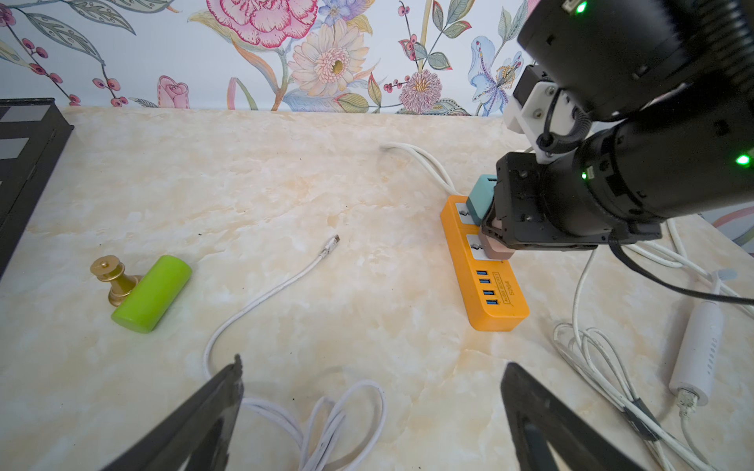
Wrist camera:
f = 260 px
Input: If one person said the orange power strip is left of the green cylinder near (x=137, y=314) and another said the green cylinder near (x=137, y=314) is left of the orange power strip, which claim would be right, the first claim or the second claim?
[a] the second claim [b] the first claim
Output: a
Input: If a tool sits on the right side of the green cylinder near (x=137, y=314) in the camera's view and pushes it sideways, will the green cylinder near (x=137, y=314) move away from the gripper?
[a] no [b] yes
Output: b
